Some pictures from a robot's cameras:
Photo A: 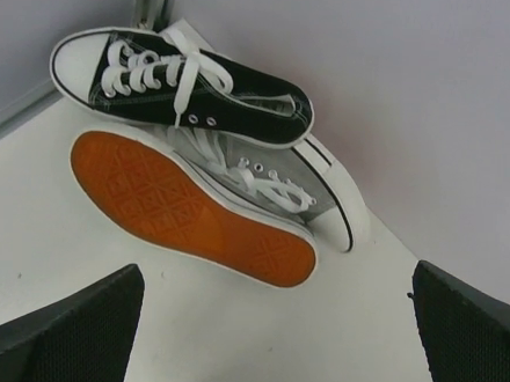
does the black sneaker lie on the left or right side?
left
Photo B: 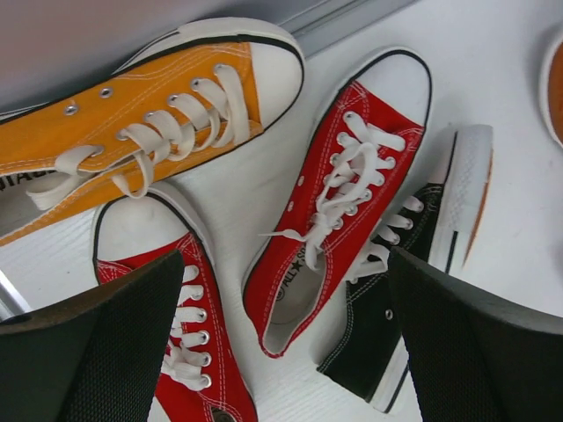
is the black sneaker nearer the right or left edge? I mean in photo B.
right
